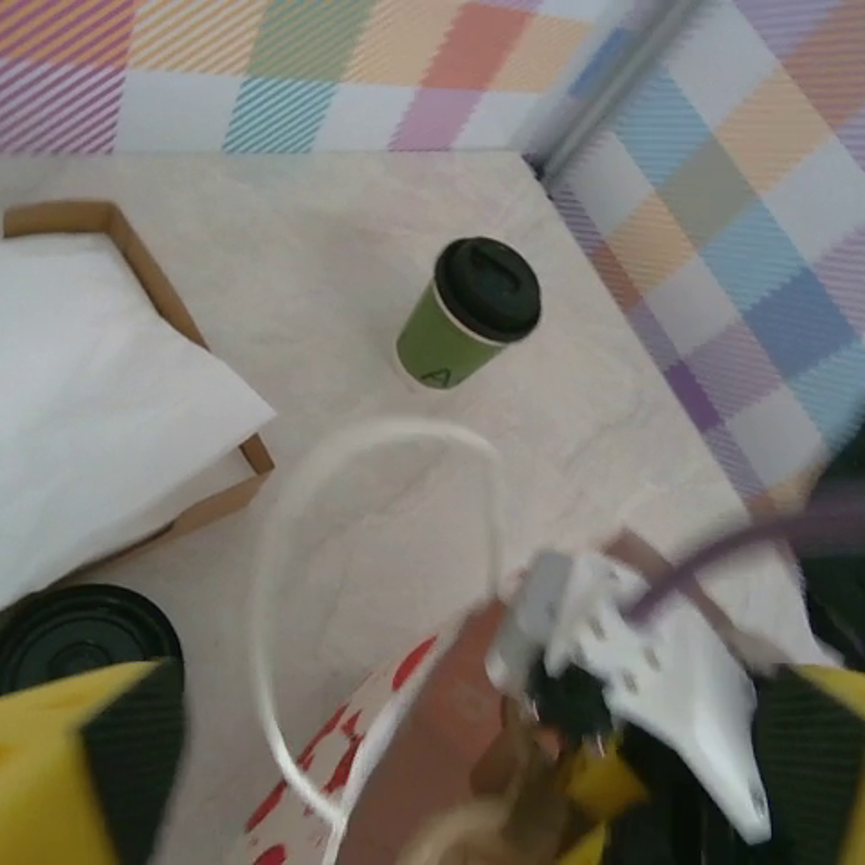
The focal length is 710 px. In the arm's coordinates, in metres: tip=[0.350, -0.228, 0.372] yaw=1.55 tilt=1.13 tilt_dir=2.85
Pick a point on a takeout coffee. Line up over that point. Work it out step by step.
Takeout coffee: at (471, 316)
Where the gripper would land: (115, 864)
Offset right in the picture ≈ 0.133 m
Offset up in the picture ≈ 0.326 m
Picture right, in the arm's axes = (cos(yaw), sin(yaw)) = (cos(1.55), sin(1.55)) = (0.021, 1.000)
Picture up, in the arm's axes = (-sin(yaw), cos(yaw)) = (-1.000, 0.021)
Move = offset right * picture right + offset up * picture up = 0.133 * (0.021, 1.000) + 0.326 * (-1.000, 0.021) = (-0.323, 0.140) m
New position = tip + move = (0.350, -0.228) + (-0.323, 0.140) = (0.027, -0.088) m
Distance to move = sqrt((-0.323)^2 + 0.140^2) = 0.352 m
Lined up already (within 0.02 m)? 0.352 >= 0.02, so no
